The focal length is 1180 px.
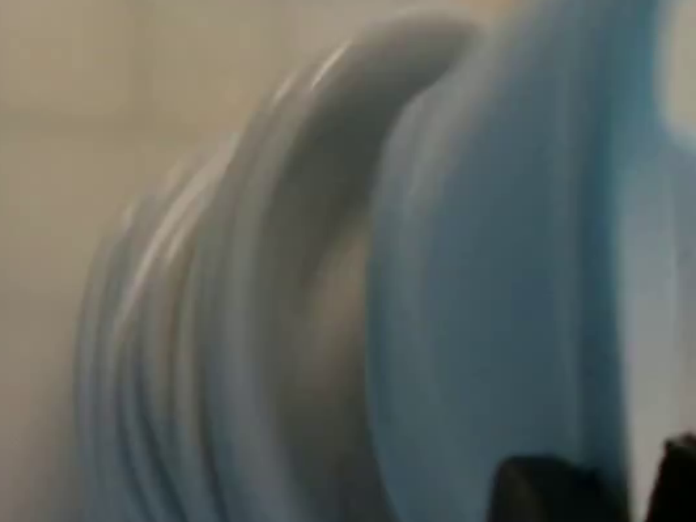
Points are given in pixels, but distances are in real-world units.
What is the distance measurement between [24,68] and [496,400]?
15.4 cm

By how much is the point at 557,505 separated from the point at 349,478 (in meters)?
0.072

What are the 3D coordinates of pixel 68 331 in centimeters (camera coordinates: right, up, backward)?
(-5.7, -1.5, -23.8)

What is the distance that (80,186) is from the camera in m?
0.247

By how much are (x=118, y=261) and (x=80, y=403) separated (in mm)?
29

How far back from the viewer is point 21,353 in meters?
0.232

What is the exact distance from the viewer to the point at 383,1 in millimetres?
301

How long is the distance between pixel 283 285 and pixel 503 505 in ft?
0.252

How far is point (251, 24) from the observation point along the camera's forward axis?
280 millimetres

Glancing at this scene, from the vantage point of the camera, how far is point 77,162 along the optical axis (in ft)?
0.814

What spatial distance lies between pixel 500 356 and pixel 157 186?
0.432 ft

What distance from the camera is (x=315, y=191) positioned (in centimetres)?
18.1

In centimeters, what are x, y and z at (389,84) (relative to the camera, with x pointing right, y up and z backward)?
(0.6, 2.8, -18.9)

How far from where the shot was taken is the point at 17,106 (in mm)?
246

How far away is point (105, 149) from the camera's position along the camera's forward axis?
9.92 inches

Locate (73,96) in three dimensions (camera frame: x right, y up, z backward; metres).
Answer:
(-0.059, 0.036, -0.252)

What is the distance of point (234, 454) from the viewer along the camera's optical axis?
0.170m
